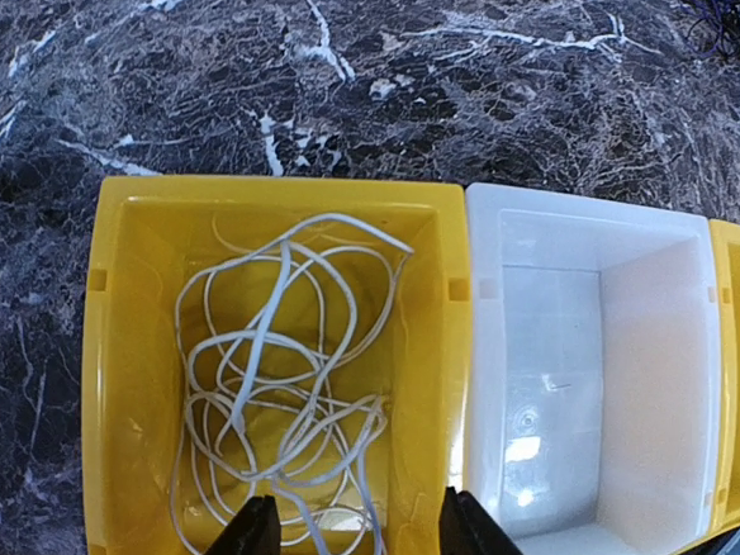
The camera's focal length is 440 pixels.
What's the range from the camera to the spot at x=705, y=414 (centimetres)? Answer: Approximately 13.8 cm.
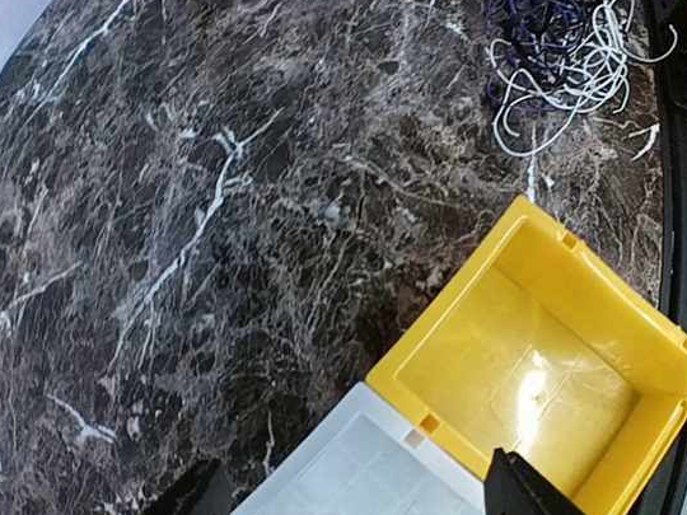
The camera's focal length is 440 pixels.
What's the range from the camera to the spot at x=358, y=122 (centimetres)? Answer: Approximately 31.3 cm.
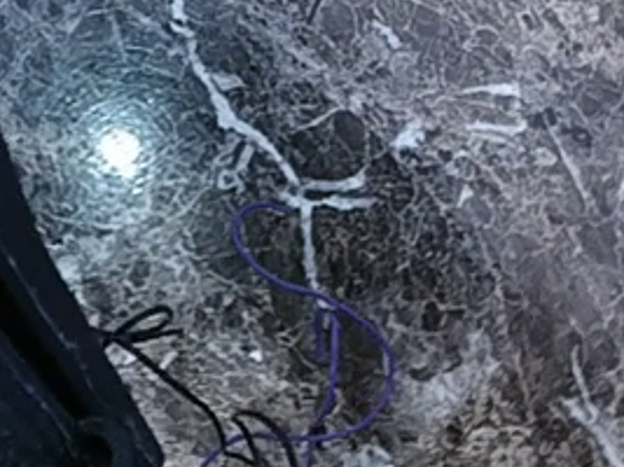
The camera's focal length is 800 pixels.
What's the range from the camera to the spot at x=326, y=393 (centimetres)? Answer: Approximately 27.0 cm.
